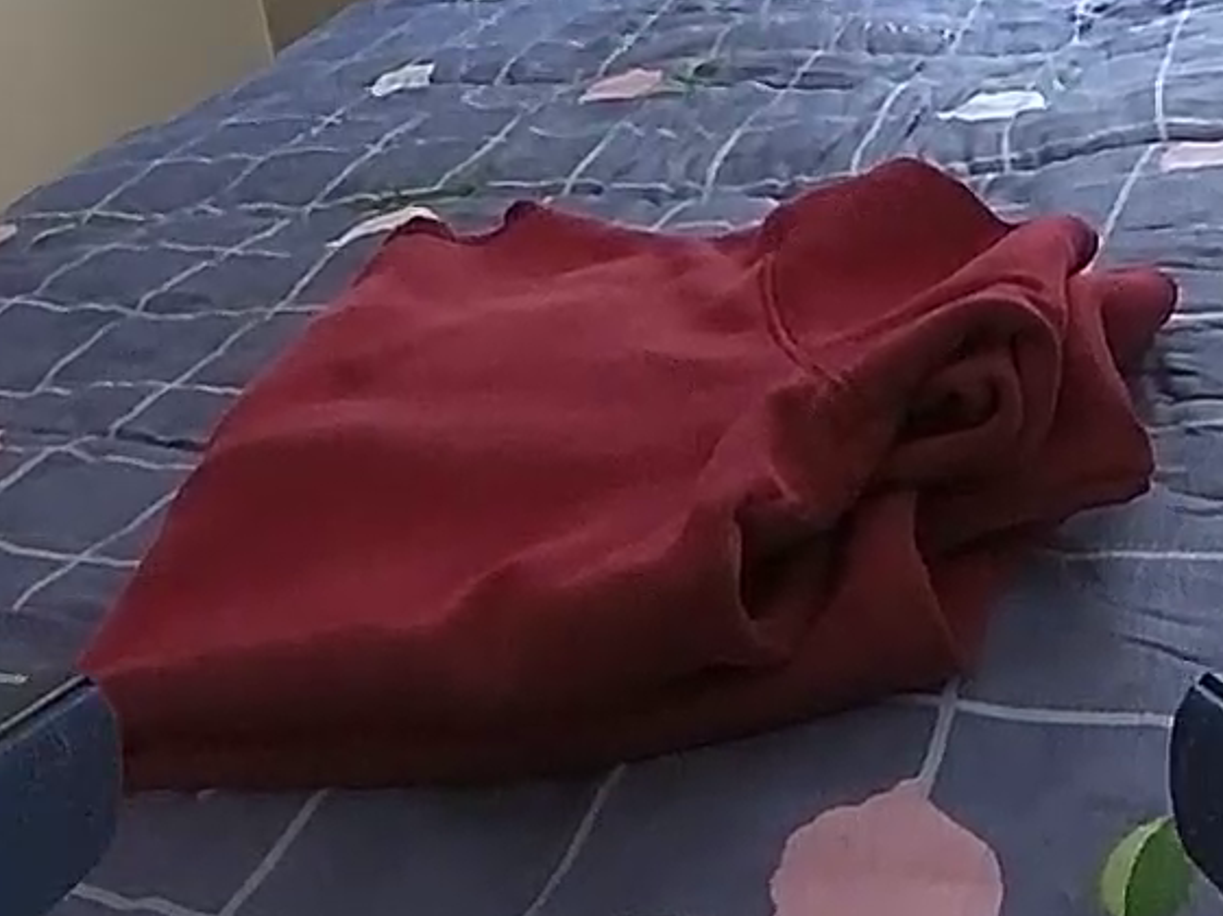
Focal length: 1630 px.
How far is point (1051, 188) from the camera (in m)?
0.629
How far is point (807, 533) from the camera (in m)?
0.334
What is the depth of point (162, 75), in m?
2.112
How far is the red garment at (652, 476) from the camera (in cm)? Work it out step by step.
Actual size ≈ 24.3 cm
Edge pixels: (160, 534), (1137, 420)
Apparent size = √((1137 − 160)² + (534 − 420)²) = 984 px
Distance from the camera = focal length × actual size ÷ apparent size = 1630 × 24.3 ÷ 984 = 40.3 cm
